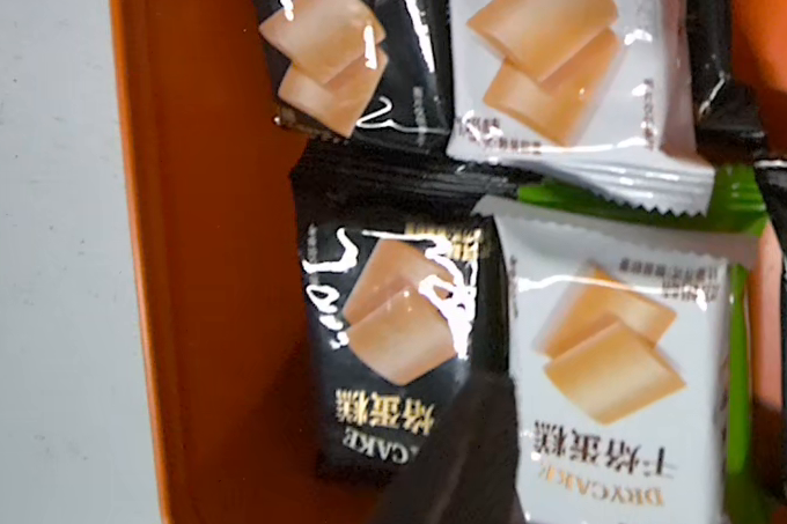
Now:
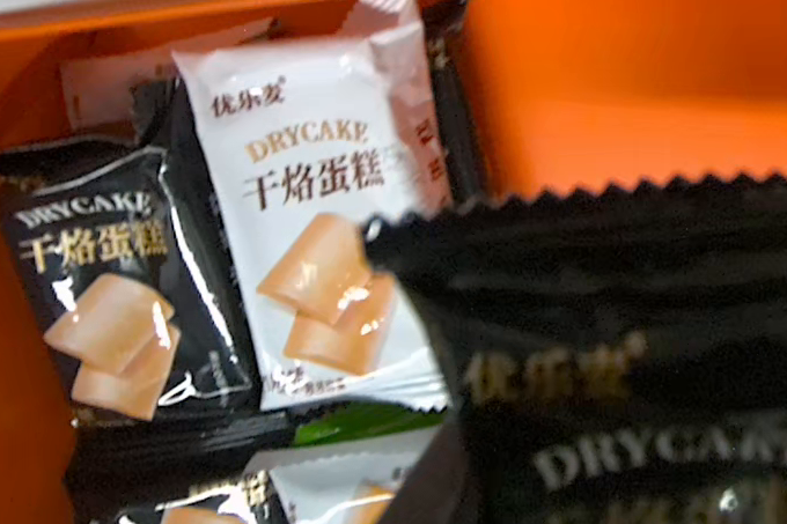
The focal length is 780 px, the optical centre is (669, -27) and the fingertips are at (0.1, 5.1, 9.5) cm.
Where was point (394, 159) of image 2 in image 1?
out of view
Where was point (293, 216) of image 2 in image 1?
out of view
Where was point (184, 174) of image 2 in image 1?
out of view
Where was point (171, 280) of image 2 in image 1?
[387, 0]
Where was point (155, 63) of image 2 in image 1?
out of view
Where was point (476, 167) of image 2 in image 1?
out of view
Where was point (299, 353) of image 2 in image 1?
[498, 104]
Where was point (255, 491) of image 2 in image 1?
[467, 247]
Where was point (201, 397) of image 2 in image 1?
[400, 130]
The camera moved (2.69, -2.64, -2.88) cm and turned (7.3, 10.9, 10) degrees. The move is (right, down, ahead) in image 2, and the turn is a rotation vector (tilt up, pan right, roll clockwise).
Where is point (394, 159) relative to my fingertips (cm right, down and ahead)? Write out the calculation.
Same point in image 1: out of view, so can't triangulate
Depth by eye ≈ 16.0 cm
Right of the camera ≈ -5.7 cm
Down from the camera ≈ 3.6 cm
Offset = (right, down, depth) − fingertips = (-5.7, 3.6, 16.0) − (0.1, 5.1, 9.5) = (-5.8, -1.5, 6.5) cm
If I closed now, would that point be between the fingertips? no
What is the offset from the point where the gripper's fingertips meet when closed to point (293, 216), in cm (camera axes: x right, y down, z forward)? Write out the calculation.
Same point in image 1: out of view, so can't triangulate
Depth by eye ≈ 16.2 cm
Right of the camera ≈ -7.8 cm
Down from the camera ≈ 4.7 cm
Offset = (right, down, depth) − fingertips = (-7.8, 4.7, 16.2) − (0.1, 5.1, 9.5) = (-7.9, -0.4, 6.7) cm
If I closed now, would that point be between the fingertips? no
